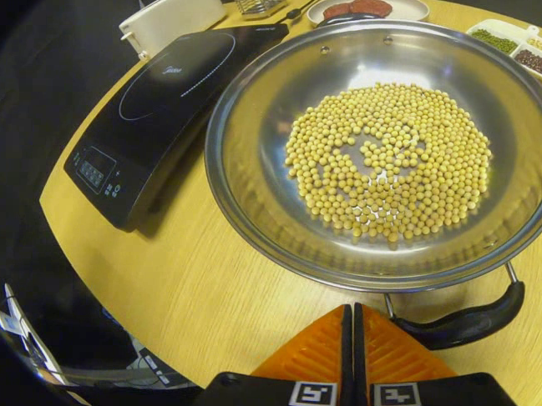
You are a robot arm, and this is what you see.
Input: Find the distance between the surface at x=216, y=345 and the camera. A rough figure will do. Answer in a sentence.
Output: That's 20 cm.
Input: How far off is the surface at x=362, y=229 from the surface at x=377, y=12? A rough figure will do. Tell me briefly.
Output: 42 cm or so.
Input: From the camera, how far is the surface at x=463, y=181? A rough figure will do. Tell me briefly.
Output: Estimated at 17 cm.
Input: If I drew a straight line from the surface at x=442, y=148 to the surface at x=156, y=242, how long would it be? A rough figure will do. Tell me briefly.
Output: Approximately 30 cm.
